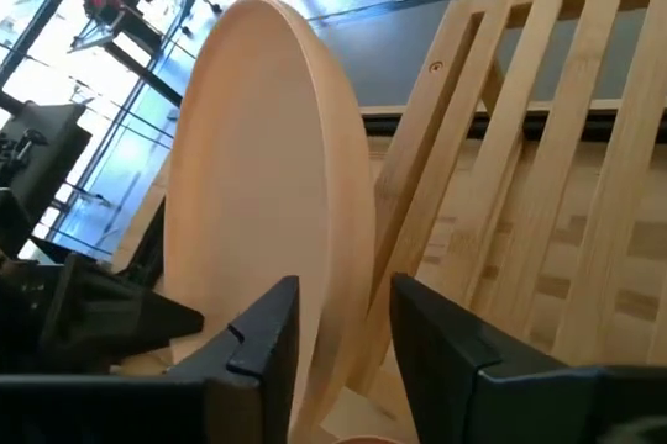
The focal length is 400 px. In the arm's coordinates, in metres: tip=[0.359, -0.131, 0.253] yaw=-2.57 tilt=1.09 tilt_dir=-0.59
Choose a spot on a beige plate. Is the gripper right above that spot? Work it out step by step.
Beige plate: at (269, 189)
Spot straight below the gripper: (345, 290)
Error right in the picture ≈ -0.061 m
Error up in the picture ≈ 0.083 m
Picture right, in the arm's axes = (cos(yaw), sin(yaw)) = (cos(-2.57), sin(-2.57)) = (-0.841, -0.541)
Picture up, in the arm's axes = (-sin(yaw), cos(yaw)) = (0.541, -0.841)
Move = error right × picture right + error up × picture up = -0.061 × (-0.841, -0.541) + 0.083 × (0.541, -0.841) = (0.096, -0.037) m
Target = tip + move = (0.359, -0.131) + (0.096, -0.037) = (0.455, -0.168) m
Length of the move = √(0.096² + (-0.037)²) = 0.103 m
Lined up (within 0.02 m)? 0.103 ≥ 0.02, so no
